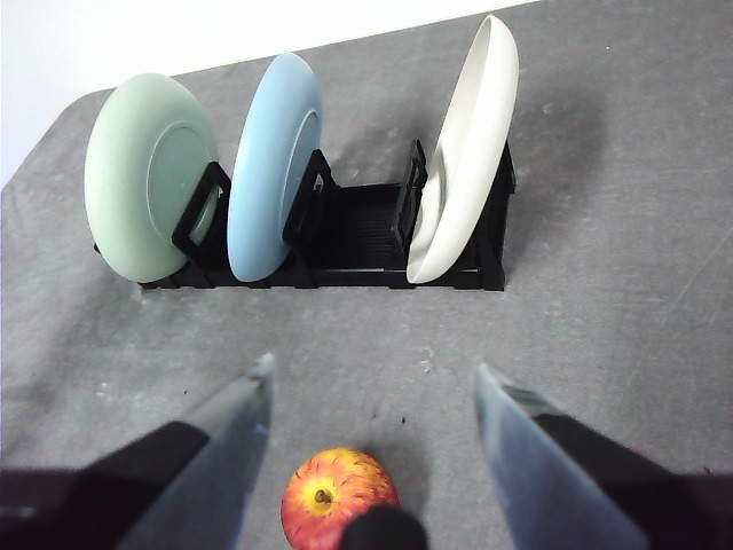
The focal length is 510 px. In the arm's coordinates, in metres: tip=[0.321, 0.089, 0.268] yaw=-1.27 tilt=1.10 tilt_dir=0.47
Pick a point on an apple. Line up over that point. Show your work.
Apple: at (335, 499)
Going straight down, the gripper lands: below the picture
Error right in the picture ≈ -0.085 m
Error up in the picture ≈ 0.032 m
Picture right, in the arm's axes = (cos(yaw), sin(yaw)) = (cos(-1.27), sin(-1.27)) = (0.296, -0.955)
Picture up, in the arm's axes = (-sin(yaw), cos(yaw)) = (0.955, 0.296)
Move = error right * picture right + error up * picture up = -0.085 * (0.296, -0.955) + 0.032 * (0.955, 0.296) = (0.005, 0.091) m
New position = tip + move = (0.321, 0.089) + (0.005, 0.091) = (0.326, 0.180) m
Length of the move = sqrt(0.005^2 + 0.091^2) = 0.091 m
Already lined up (within 0.02 m)? 0.091 >= 0.02, so no
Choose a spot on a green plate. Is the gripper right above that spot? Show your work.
Green plate: at (143, 172)
Going straight down, the gripper lands: below the picture
Error right in the picture ≈ -0.232 m
Error up in the picture ≈ 0.276 m
Picture right, in the arm's axes = (cos(yaw), sin(yaw)) = (cos(-1.27), sin(-1.27)) = (0.296, -0.955)
Picture up, in the arm's axes = (-sin(yaw), cos(yaw)) = (0.955, 0.296)
Move = error right * picture right + error up * picture up = -0.232 * (0.296, -0.955) + 0.276 * (0.955, 0.296) = (0.195, 0.303) m
New position = tip + move = (0.321, 0.089) + (0.195, 0.303) = (0.516, 0.392) m
Length of the move = sqrt(0.195^2 + 0.303^2) = 0.360 m
Lined up (within 0.02 m)? 0.360 >= 0.02, so no
